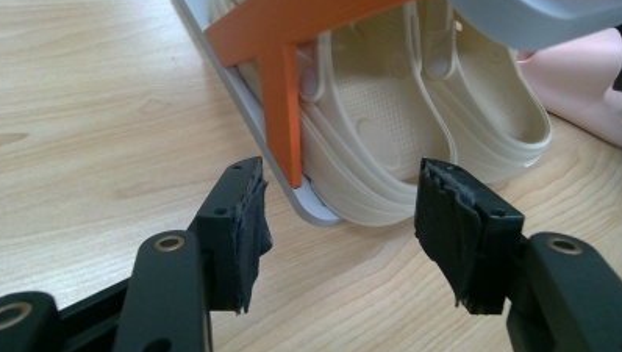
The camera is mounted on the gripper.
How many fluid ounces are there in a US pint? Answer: A US pint contains 16 US fluid ounces.
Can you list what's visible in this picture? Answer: There are cream clogs on a grey and orange rack, a pink item at the right edge, a black gripper and a light wood-look surface.
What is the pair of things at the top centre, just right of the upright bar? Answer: Cream-coloured clogs
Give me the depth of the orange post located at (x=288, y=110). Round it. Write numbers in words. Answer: twenty centimetres
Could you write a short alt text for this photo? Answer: A black two-fingered gripper reaches toward a rack holding pale clogs above a light wood-grain surface.
